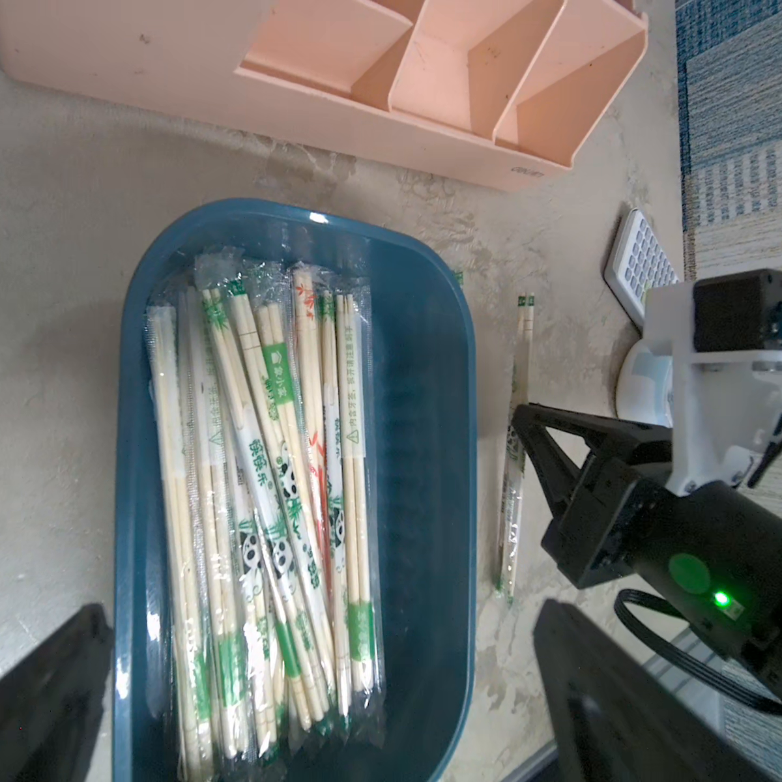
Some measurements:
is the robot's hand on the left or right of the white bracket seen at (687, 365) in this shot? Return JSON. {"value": "left"}
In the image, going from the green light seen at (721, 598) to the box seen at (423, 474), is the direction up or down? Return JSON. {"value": "up"}
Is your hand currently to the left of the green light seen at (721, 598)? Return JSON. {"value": true}
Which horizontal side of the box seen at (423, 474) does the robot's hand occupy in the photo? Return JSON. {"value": "left"}
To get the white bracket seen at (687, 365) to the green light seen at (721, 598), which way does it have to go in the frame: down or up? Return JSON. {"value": "down"}
